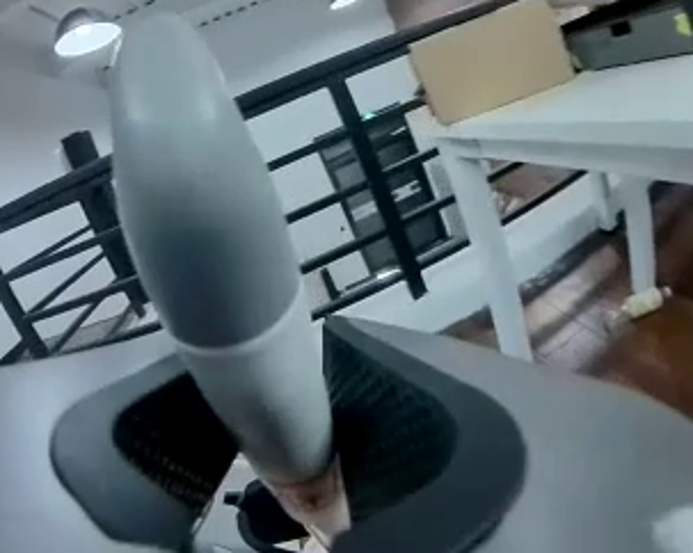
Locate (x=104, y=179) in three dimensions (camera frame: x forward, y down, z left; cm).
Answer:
(89.3, -25.4, 75.2)

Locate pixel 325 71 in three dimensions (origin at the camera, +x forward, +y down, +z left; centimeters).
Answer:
(90.0, -59.8, 5.0)

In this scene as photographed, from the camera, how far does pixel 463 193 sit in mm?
666

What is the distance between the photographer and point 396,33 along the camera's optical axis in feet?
2.96

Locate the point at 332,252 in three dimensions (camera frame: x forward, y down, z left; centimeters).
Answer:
(117.6, -7.8, 4.5)

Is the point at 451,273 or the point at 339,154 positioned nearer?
the point at 451,273

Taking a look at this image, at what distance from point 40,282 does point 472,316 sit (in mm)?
3464

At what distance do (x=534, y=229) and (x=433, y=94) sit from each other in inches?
41.87

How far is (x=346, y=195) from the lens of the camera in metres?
1.10

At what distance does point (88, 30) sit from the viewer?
154.1cm

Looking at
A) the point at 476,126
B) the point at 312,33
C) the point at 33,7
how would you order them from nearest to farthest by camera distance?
1. the point at 476,126
2. the point at 33,7
3. the point at 312,33

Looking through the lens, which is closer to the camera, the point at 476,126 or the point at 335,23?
the point at 476,126

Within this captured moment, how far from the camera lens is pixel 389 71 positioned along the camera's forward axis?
5.74 meters

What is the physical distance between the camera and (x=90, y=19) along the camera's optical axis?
1.46 meters

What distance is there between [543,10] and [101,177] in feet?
3.88

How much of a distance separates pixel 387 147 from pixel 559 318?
613.4 centimetres

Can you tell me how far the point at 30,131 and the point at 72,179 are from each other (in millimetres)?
3243

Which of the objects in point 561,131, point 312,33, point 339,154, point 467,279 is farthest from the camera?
point 339,154

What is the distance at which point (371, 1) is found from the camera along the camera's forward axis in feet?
16.66

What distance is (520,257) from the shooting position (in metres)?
1.28

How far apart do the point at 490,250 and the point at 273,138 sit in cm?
568.4

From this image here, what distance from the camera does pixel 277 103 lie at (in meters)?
0.90
